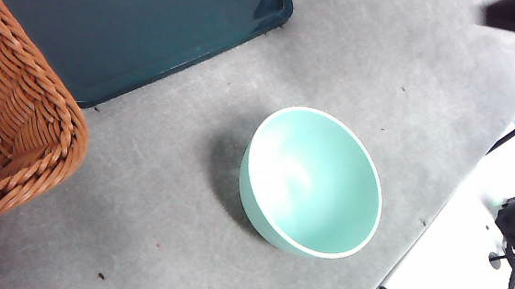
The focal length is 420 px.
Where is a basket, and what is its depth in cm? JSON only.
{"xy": [2, 118], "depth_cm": 25.6}
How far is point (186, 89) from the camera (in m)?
0.350
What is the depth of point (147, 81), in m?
0.331
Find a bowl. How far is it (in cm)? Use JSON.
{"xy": [315, 183], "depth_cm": 37.7}
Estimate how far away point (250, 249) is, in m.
0.333
